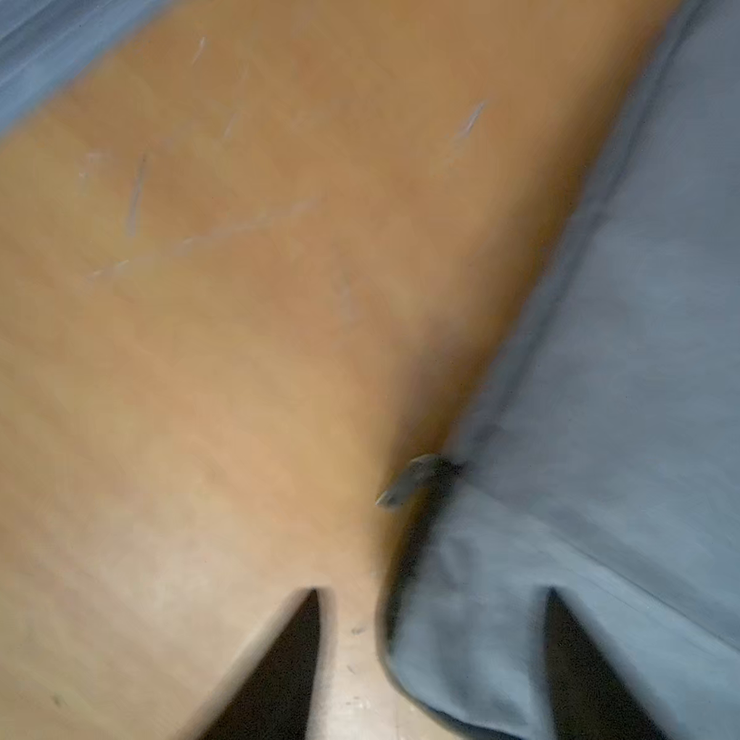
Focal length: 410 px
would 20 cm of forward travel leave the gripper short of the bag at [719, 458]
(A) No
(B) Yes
(A)
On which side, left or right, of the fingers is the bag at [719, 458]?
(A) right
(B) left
(A)
